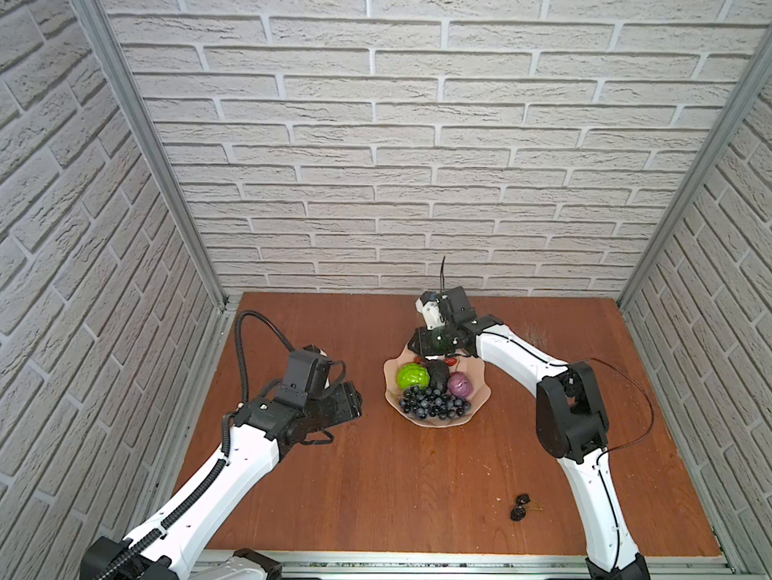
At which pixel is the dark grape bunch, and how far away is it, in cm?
(423, 403), 91.9 cm
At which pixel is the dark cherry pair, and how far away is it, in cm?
(518, 512), 83.6 cm
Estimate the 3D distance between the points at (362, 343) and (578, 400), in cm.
61.3
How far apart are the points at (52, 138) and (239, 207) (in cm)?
41.9
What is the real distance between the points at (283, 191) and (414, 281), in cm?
42.8
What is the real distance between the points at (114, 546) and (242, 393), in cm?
26.0
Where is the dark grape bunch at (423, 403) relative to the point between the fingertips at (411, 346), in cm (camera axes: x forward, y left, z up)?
-12.6, -2.6, -12.3
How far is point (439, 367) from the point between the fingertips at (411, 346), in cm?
8.8
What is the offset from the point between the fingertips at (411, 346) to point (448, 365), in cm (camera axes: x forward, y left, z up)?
-0.2, -9.2, -4.8
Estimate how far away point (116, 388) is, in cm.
81.1
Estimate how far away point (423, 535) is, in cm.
83.6
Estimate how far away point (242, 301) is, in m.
1.24
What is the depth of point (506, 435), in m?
0.98
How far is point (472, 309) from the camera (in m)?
0.87
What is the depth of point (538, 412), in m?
0.65
